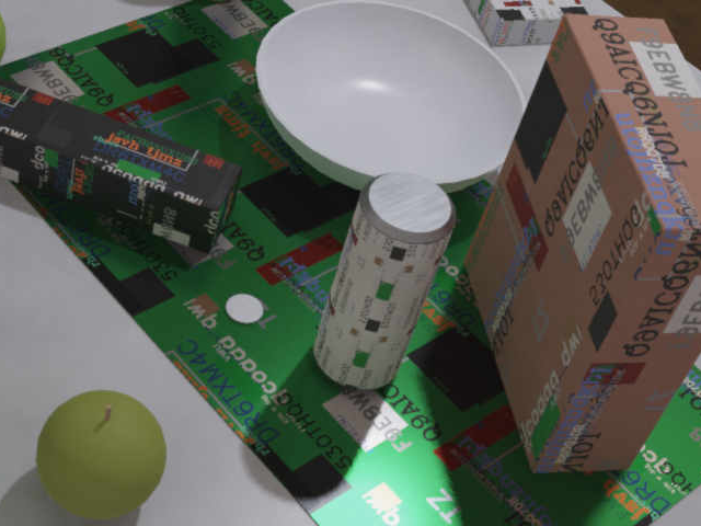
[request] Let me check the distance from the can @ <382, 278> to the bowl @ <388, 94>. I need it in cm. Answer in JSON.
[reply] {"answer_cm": 29}
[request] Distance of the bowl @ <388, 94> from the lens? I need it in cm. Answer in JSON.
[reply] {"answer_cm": 102}
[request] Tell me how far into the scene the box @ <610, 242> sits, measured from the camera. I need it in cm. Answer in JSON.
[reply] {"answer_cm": 73}
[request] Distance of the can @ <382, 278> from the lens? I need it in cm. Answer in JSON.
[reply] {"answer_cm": 76}
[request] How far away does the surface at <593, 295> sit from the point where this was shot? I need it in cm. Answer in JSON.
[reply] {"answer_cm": 74}
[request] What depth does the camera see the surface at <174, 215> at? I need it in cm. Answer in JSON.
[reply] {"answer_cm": 87}
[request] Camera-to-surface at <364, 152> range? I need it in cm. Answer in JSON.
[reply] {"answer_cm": 97}
